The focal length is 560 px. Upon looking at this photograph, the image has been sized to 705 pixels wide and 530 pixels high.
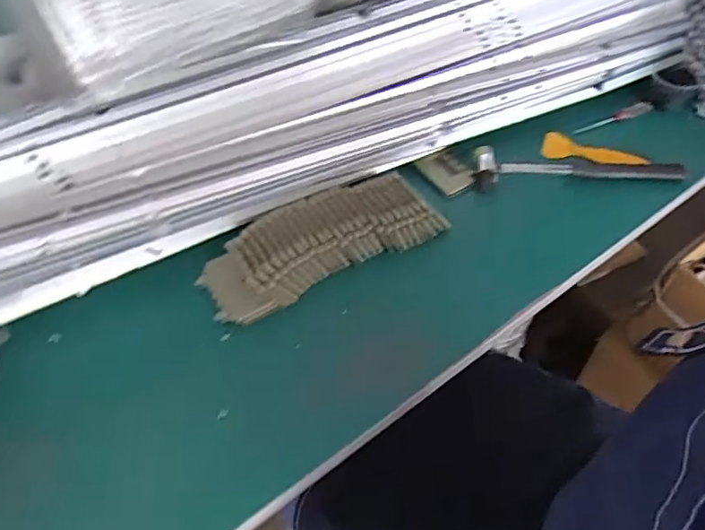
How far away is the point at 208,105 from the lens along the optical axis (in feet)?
1.984

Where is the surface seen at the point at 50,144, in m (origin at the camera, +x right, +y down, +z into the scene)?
(-0.299, -0.119, 0.564)

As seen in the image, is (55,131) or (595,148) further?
(595,148)

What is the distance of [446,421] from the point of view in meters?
0.633

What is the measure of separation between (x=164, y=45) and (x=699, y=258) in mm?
721

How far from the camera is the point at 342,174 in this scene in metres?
0.633

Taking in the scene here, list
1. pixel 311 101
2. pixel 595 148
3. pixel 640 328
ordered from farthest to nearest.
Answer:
pixel 640 328 > pixel 595 148 > pixel 311 101

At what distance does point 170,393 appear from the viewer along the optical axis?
0.561 m

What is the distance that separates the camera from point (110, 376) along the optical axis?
1.798 ft

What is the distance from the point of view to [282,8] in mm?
581

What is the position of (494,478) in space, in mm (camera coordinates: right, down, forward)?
(151, 227, 600)

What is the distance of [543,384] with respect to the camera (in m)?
0.648

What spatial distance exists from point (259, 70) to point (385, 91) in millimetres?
142

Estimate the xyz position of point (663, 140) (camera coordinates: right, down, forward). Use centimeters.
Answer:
(38.4, -15.4, 69.1)

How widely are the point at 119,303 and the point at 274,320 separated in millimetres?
163

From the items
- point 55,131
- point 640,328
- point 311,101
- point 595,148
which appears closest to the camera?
point 55,131

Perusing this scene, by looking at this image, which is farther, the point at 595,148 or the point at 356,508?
the point at 595,148

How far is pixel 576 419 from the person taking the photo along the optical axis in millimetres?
611

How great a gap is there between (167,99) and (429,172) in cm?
30.6

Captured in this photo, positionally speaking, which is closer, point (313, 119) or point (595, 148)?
point (313, 119)

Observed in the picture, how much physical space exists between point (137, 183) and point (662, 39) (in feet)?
2.100

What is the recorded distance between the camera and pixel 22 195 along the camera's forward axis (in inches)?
21.83

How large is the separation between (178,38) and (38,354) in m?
0.335
